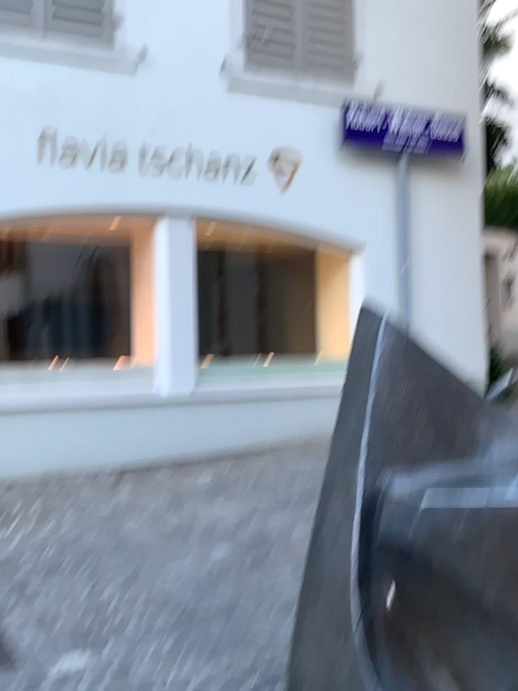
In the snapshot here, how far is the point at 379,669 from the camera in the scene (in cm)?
188

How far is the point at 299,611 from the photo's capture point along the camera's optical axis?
2041 mm

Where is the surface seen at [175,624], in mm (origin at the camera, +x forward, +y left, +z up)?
(3417, 315, -1056)

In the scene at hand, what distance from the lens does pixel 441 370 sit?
2.20 metres

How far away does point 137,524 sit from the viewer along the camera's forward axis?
442 centimetres

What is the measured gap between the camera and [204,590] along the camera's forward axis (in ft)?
12.0

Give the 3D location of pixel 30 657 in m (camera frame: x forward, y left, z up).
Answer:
(3.25, 0.82, -1.11)

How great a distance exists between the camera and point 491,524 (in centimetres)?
181

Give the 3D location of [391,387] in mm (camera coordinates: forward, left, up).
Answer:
(2108, -316, -100)

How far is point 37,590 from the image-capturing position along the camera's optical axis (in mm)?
3809

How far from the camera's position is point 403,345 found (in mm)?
2177

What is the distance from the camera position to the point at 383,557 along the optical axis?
6.45 feet
